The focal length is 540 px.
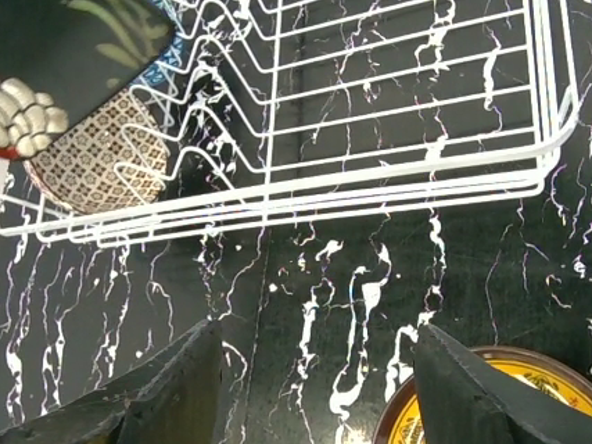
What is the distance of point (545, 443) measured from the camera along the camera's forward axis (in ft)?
0.22

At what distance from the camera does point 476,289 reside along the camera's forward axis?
1.130 ft

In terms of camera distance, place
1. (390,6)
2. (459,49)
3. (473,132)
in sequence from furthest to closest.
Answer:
(390,6) > (459,49) > (473,132)

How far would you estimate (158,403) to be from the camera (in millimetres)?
93

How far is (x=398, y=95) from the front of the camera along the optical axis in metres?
0.42

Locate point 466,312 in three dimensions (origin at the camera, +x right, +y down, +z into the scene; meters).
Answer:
(0.110, 0.059, 0.342)

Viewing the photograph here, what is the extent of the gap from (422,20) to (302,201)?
17.5 cm

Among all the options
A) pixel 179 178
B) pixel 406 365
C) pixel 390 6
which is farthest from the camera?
pixel 179 178

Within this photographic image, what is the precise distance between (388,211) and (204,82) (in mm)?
232

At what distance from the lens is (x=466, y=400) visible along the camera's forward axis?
91 millimetres

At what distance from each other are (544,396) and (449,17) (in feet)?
1.26

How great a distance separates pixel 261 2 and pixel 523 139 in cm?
28.1

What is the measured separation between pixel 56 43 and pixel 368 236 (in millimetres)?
227

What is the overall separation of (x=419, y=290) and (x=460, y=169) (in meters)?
0.09

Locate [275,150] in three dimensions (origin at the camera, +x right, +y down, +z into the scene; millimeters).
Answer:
(-17, -58, 455)

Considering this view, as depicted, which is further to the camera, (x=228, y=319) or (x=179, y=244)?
(x=179, y=244)

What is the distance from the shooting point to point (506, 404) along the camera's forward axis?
0.277ft

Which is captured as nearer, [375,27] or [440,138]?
[440,138]

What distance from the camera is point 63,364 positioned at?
493 mm

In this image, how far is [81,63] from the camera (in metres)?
0.28

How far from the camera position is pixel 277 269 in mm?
419

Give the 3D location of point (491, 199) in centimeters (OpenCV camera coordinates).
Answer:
(13.0, -1.5, 35.8)

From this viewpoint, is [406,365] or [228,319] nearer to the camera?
[406,365]
